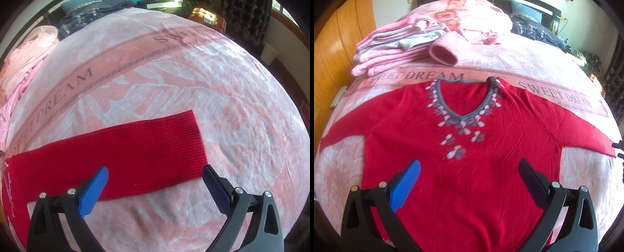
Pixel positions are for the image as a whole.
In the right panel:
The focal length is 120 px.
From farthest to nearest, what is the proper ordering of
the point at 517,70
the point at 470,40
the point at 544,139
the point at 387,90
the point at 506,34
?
the point at 506,34 > the point at 470,40 > the point at 517,70 > the point at 387,90 > the point at 544,139

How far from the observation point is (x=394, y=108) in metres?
0.261

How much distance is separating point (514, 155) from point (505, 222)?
0.124 m

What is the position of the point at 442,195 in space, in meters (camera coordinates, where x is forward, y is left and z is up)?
(0.167, 0.044, -0.111)

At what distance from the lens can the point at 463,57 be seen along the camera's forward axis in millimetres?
408

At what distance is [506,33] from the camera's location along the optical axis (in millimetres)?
681

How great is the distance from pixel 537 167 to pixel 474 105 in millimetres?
189

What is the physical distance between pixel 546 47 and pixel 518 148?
40.37 inches

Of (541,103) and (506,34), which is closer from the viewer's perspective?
(541,103)

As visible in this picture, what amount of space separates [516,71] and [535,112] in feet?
0.645

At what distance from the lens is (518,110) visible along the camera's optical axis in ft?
0.864

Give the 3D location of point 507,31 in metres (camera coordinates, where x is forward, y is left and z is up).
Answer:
(0.666, -0.294, 0.749)

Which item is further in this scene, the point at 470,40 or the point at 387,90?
the point at 470,40

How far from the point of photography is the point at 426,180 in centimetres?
17.8

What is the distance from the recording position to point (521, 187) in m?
0.176

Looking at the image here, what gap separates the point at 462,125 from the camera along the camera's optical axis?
238 millimetres

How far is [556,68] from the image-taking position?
0.452 metres
